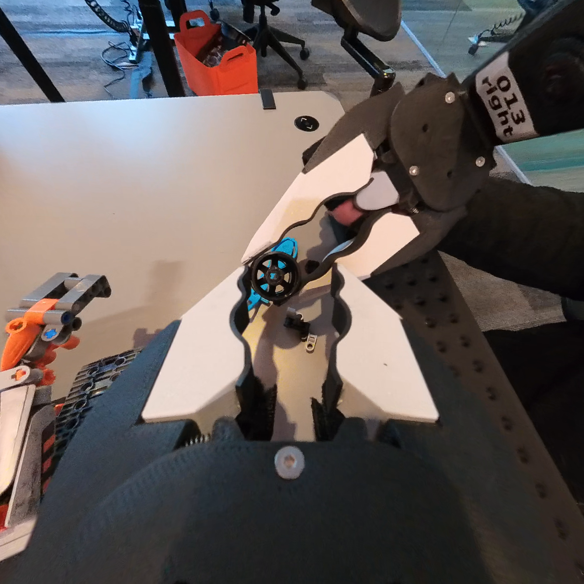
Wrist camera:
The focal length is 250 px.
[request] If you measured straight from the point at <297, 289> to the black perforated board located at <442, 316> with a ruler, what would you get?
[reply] 149 millimeters
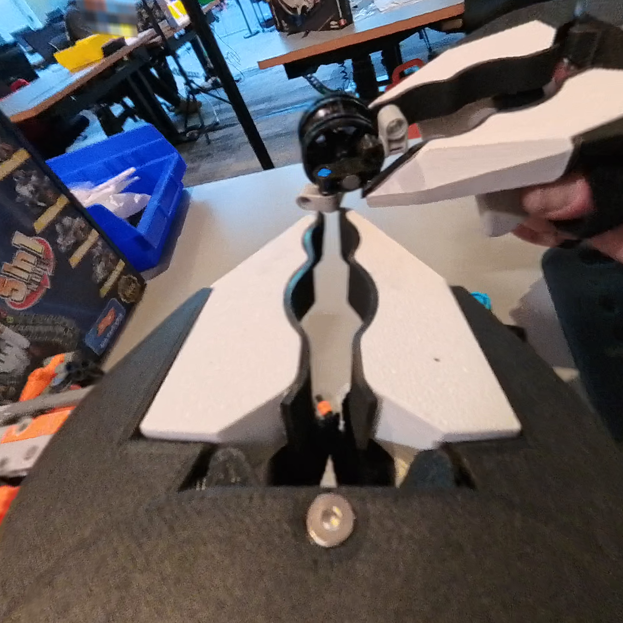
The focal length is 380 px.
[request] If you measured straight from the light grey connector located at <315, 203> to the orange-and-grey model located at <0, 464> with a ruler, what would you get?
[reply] 182 millimeters
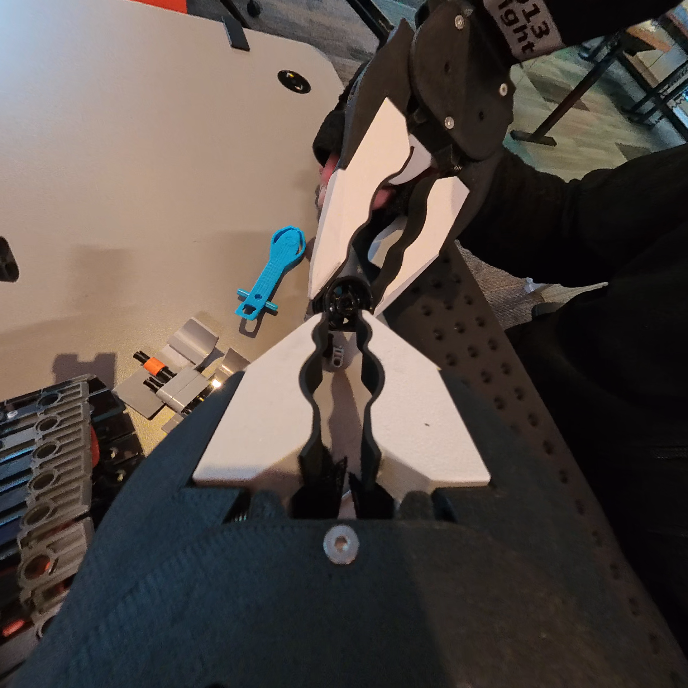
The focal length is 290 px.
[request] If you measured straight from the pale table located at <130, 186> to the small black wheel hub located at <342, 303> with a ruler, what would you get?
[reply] 178 millimeters
